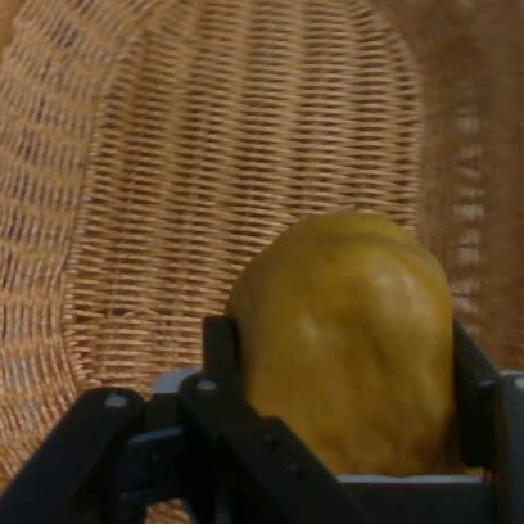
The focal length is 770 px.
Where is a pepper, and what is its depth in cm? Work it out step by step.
Position in the image: (349, 338)
Edge pixels: (242, 346), (453, 343)
Size in pixels = √((453 − 242)² + (346 − 343)²) = 211 px
Actual size ≈ 4.1 cm
Depth = focal length × actual size / size in pixels = 770 × 4.1 / 211 = 15.0 cm
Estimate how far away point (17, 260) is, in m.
0.390
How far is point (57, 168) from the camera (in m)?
0.409
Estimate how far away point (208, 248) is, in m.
0.393
